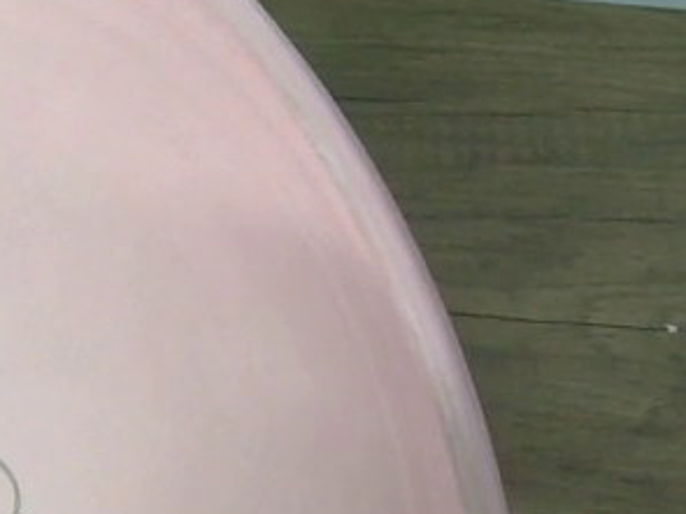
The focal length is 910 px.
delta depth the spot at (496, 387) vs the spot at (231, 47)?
24 cm
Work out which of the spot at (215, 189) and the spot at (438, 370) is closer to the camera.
the spot at (438, 370)
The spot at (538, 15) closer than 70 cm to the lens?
yes
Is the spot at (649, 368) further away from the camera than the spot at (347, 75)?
no
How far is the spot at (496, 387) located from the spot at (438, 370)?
28 cm
